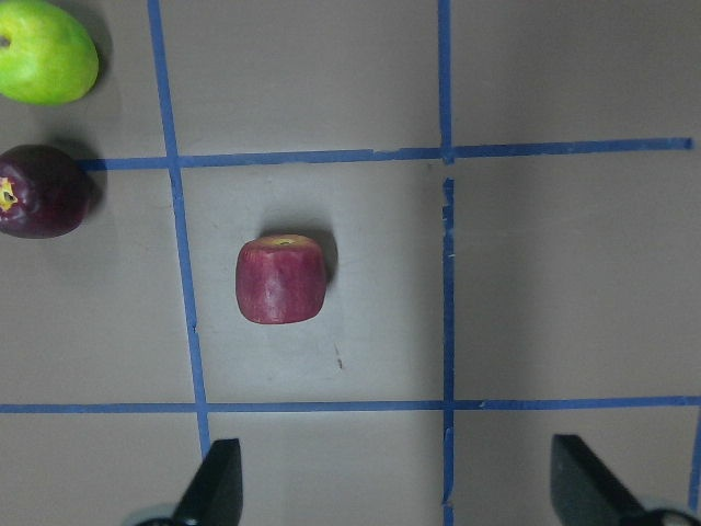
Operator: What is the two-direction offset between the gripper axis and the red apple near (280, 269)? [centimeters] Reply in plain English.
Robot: In the gripper frame, pointing the fingers straight at the red apple near (280, 269) calls for a shift of 7.0 cm to the left and 2.8 cm up.
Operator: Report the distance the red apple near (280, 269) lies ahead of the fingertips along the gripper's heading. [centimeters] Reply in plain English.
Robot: Projected onto the approach axis, the distance from the fingertips to the red apple near (280, 269) comes to 23.7 cm.
